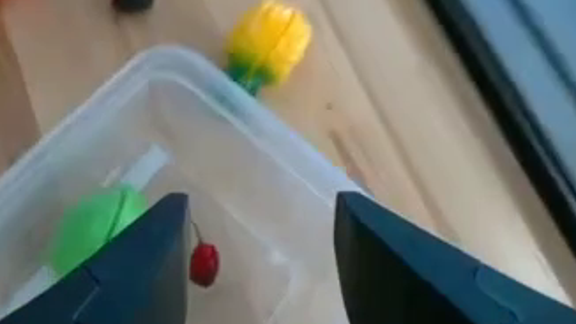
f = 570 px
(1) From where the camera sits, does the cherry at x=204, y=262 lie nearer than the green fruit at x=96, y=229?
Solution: No.
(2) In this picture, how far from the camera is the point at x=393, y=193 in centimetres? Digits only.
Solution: 39.7
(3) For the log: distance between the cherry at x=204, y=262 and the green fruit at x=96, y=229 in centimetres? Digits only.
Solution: 7.0
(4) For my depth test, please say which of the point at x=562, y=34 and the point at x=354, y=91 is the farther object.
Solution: point at x=562, y=34
